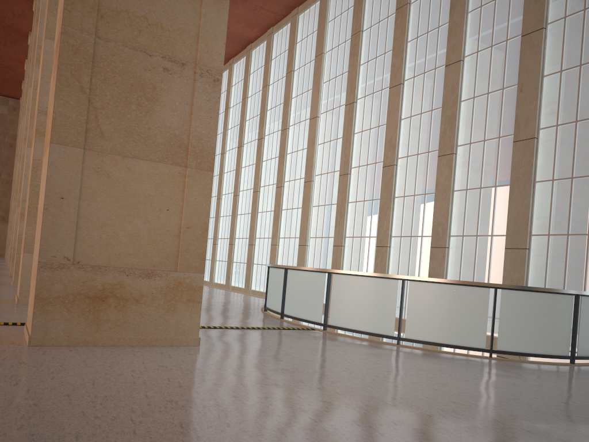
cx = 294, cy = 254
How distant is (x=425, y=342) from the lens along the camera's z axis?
41.0ft

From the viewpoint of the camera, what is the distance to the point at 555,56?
51.8 ft

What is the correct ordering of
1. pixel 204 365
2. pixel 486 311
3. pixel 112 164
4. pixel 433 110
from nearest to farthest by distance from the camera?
pixel 204 365, pixel 112 164, pixel 486 311, pixel 433 110

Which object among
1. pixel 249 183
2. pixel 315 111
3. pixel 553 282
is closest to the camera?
pixel 553 282

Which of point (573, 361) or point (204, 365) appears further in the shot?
point (573, 361)

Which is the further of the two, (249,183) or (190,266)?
(249,183)

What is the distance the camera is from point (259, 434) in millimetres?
5248

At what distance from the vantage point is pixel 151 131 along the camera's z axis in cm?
971

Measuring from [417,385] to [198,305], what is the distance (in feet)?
14.8

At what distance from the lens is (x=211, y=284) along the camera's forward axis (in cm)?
3889

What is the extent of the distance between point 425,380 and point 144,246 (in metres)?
5.68

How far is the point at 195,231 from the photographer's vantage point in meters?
10.2

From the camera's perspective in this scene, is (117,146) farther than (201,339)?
No

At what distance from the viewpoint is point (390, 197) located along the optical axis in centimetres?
2175

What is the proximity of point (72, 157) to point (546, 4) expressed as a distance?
15167 mm

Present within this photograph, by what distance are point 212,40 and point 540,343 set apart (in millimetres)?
9951

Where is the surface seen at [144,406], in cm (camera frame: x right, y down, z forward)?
(-174, 175, 587)

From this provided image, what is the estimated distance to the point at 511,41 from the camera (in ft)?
56.6

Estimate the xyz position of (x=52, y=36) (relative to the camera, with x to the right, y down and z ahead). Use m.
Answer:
(-7.01, -6.30, 14.72)

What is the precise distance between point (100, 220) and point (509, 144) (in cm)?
1353

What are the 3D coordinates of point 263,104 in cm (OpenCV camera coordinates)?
(-207, -991, 3367)

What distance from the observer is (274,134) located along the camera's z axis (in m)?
32.2

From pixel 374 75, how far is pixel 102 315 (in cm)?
1870
